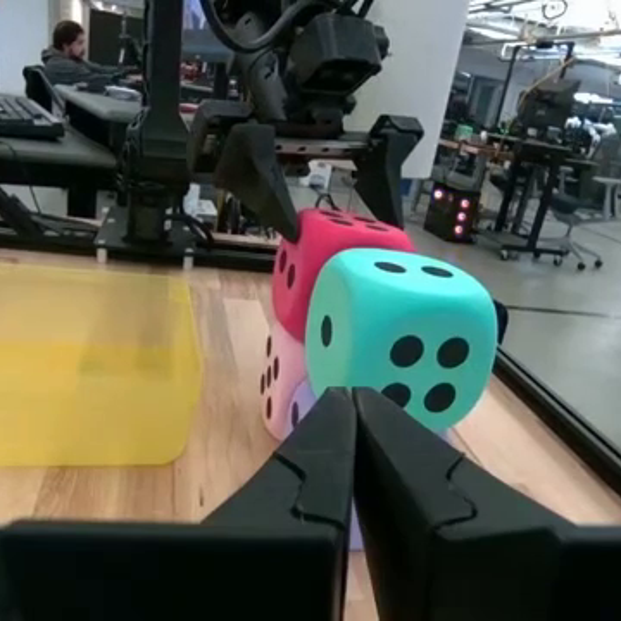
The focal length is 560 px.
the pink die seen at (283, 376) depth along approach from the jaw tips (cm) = 22.9
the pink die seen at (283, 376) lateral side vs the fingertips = left
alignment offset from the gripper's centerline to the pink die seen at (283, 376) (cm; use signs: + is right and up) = [-2.1, -11.1]
